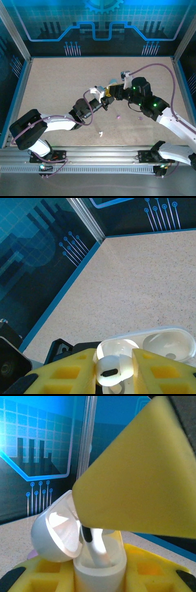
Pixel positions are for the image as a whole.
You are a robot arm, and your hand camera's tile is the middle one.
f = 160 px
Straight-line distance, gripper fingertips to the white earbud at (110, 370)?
0.012m
